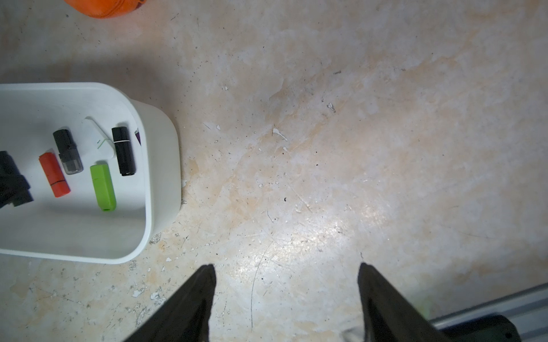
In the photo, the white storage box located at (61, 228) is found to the left of the gripper.
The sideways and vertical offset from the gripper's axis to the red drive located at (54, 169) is 30.1cm left and 2.8cm down.
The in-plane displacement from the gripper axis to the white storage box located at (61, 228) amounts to 26.7cm left and 7.9cm down.
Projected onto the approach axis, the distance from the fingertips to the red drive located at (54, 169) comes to 16.4cm.
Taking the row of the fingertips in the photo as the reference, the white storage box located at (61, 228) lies above it.
